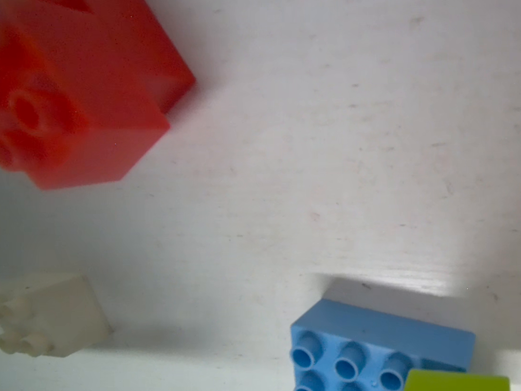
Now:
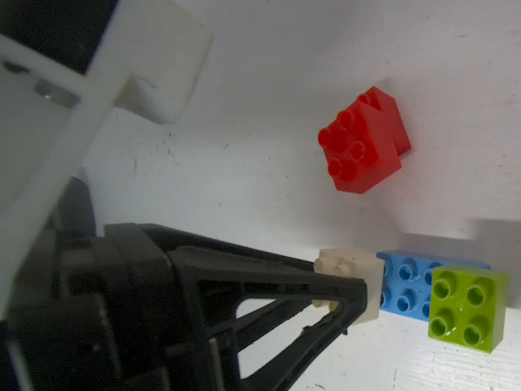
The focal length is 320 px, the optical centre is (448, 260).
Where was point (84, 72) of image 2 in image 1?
moved
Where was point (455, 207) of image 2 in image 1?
[298, 181]
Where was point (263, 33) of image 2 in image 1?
out of view
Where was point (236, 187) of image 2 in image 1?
out of view
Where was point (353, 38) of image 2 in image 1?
out of view
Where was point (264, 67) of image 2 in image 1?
out of view
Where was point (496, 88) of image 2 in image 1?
out of view
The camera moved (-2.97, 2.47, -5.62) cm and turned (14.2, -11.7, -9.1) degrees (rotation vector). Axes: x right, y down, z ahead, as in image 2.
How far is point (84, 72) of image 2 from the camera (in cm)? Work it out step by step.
Match in image 1: it moved, so can't triangulate
Estimated depth ≈ 9.2 cm
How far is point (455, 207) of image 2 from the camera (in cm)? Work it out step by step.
Match in image 1: (298, 181)
Lens distortion: small, but non-square pixels can throw off triangulation
Estimated depth ≈ 17.7 cm
